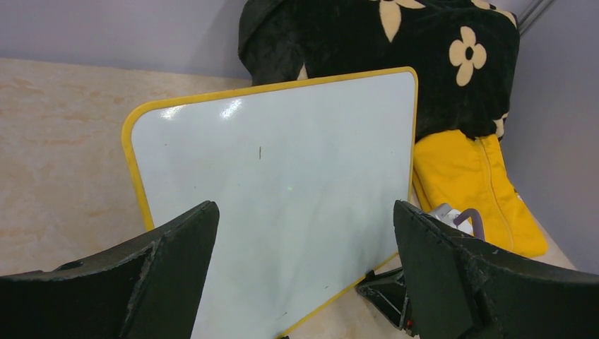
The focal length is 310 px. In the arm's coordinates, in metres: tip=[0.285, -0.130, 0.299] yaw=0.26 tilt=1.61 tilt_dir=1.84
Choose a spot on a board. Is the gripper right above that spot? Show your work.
Board: pixel (289, 151)
Where the gripper would land: below the image
Offset right in the image: about 0.009 m
Offset up in the image: about 0.120 m
Image right, in the arm's axes = (cos(yaw), sin(yaw)) = (cos(0.26), sin(0.26)) = (0.966, 0.257)
Image up, in the arm's axes = (-sin(yaw), cos(yaw)) = (-0.257, 0.966)
Move = offset right * image right + offset up * image up = 0.009 * (0.966, 0.257) + 0.120 * (-0.257, 0.966) = (-0.022, 0.118) m
New position = tip + move = (0.285, -0.130) + (-0.022, 0.118) = (0.263, -0.012) m
Distance to move = sqrt((-0.022)^2 + 0.118^2) = 0.120 m
Lined up (within 0.02 m)? 0.120 >= 0.02, so no
